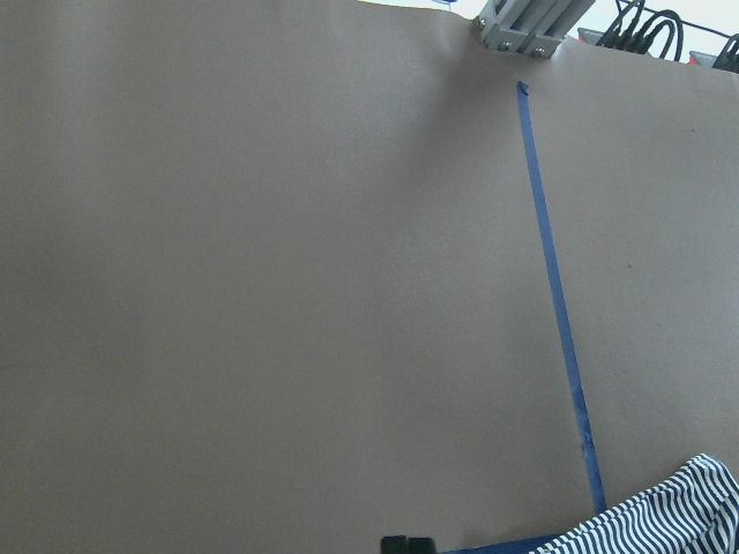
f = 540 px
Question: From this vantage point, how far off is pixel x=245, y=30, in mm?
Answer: 380 millimetres

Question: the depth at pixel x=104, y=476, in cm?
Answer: 27.5 centimetres

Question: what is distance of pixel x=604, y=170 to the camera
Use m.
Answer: 0.445 metres

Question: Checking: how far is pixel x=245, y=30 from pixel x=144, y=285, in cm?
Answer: 19.8 centimetres

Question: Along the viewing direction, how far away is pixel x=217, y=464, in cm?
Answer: 29.2 centimetres

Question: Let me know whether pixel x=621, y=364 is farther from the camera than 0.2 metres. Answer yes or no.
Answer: Yes

